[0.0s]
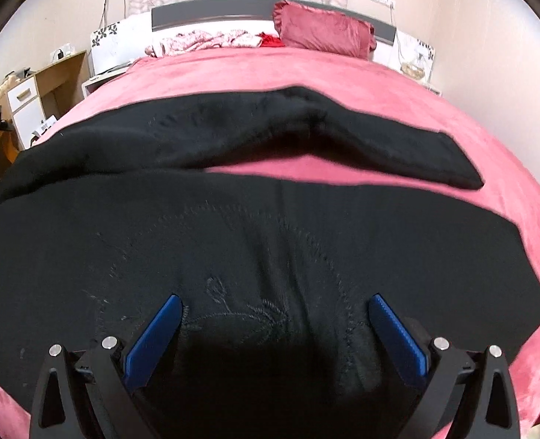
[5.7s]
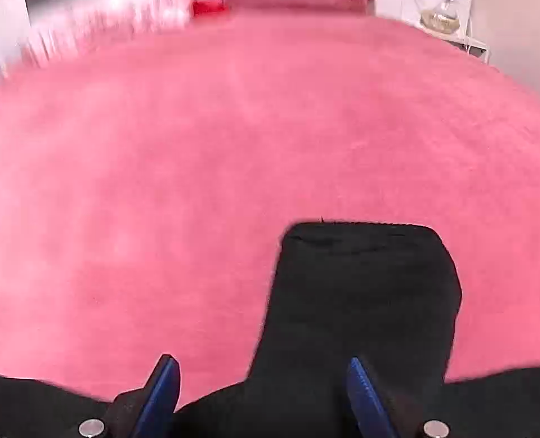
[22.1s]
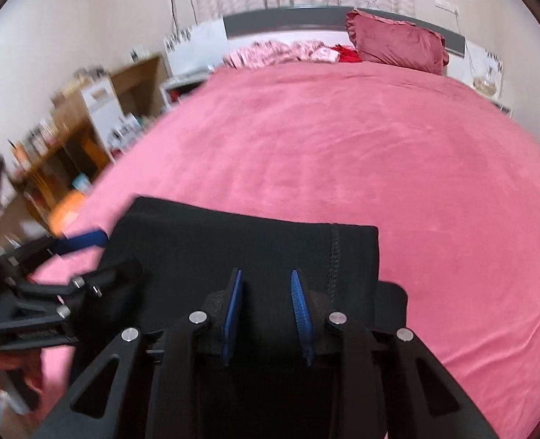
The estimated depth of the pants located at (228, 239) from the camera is 17.9 cm.
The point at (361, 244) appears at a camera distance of 15.1 cm.
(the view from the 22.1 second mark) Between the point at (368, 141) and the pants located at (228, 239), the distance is 32.3 cm.
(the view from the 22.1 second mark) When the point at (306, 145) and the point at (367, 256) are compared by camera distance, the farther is the point at (306, 145).
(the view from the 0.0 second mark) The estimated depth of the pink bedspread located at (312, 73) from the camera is 45.2 cm.
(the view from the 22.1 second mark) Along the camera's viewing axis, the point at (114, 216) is 32.6 cm out.
